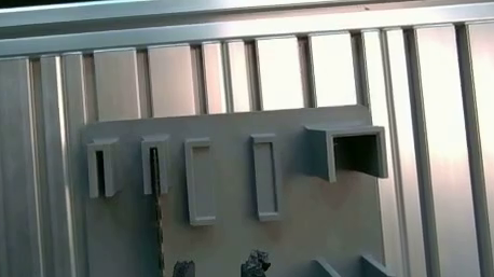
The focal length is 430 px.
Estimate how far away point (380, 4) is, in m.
0.32
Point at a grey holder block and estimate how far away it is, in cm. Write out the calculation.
Location: (347, 144)
Endpoints: (309, 154), (385, 154)
Apparent span = 385 − 309 = 76 px
Real span ≈ 4.9 cm
Distance = focal length × real span ÷ apparent span = 430 × 4.9 ÷ 76 = 27.7 cm
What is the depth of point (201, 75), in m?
0.32
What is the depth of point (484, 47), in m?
0.32
